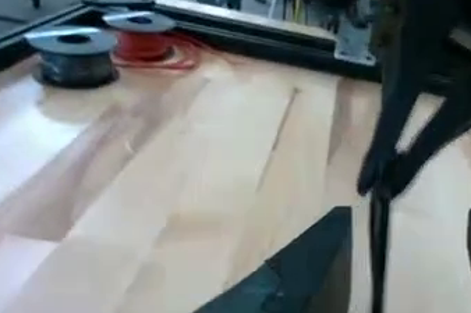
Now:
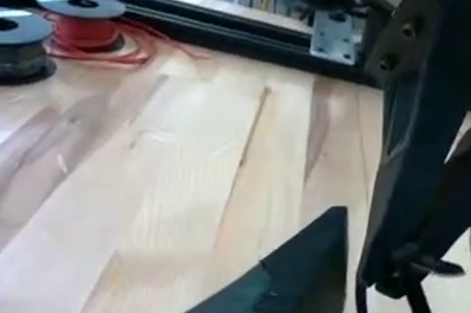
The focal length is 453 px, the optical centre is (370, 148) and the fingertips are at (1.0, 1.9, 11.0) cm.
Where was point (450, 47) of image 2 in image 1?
[417, 24]
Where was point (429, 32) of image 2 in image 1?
[401, 11]
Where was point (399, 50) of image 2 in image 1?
[388, 32]
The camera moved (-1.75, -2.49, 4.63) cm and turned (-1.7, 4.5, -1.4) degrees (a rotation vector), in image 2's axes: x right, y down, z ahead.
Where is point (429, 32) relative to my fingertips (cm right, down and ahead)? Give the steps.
In image 1: (401, 11)
Lens distortion: small
With the camera's turn undone = (401, 11) rotated by (1.7, -4.5, 1.4) degrees = (369, -3)
Parallax in x = 369 - 429 = -60 px
Pixels from centre = 369 - 370 = -1 px
Depth = (focal length * move right - pixels from centre * move ahead) / parallax = (453 * (-1.75) - (-1) * 4.63) / (-60) = (-792.75 - (-4.63)) / (-60) = -788.12 / (-60) = 13.1 cm
Right of the camera = (x - centre x) * depth / focal length = (429 - 370) * 13.1 / 453 = 1.7 cm
Down from the camera = (y - centre y) * depth / focal length = (32 - 148) * 13.1 / 453 = -3.4 cm
Offset = (right, down, depth) - fingertips = (1.7, -3.4, 13.1) - (1.0, 1.9, 11.0) = (0.7, -5.3, 2.1) cm
Is that point where the fingertips would close? no
